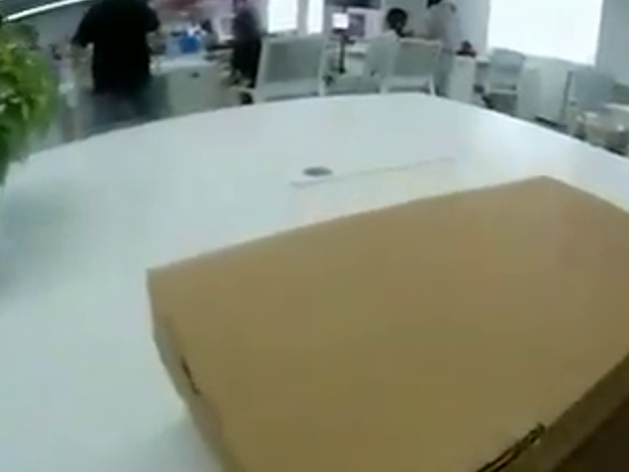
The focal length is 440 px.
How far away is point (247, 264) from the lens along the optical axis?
0.184 m

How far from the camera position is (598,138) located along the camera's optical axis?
2.275 meters

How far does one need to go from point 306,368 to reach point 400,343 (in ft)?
0.104

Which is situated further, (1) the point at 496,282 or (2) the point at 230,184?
(2) the point at 230,184

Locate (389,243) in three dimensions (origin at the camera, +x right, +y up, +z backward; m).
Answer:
(0.033, -0.003, -0.195)

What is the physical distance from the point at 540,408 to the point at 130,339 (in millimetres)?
270

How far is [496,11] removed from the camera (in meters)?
5.024

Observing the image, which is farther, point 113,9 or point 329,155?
point 113,9

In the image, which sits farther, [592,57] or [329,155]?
[592,57]

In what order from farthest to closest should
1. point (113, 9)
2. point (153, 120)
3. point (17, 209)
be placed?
1. point (153, 120)
2. point (113, 9)
3. point (17, 209)

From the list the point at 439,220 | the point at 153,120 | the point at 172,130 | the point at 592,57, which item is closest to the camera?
the point at 439,220

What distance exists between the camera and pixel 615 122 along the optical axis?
2.112m

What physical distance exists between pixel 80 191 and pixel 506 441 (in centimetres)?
64.4

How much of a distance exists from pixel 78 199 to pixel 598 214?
1.967 feet

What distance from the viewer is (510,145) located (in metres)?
0.776

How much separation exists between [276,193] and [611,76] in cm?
499.3

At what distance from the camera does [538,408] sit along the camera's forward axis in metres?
0.108

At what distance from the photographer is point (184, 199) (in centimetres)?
52.4

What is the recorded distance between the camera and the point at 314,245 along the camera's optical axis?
7.67 inches

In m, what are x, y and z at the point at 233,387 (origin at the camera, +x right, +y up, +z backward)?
(-0.025, -0.044, -0.123)

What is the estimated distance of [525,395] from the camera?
112mm

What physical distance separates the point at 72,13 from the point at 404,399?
6361mm

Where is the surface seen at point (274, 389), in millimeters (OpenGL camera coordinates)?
(-12, -44, -121)
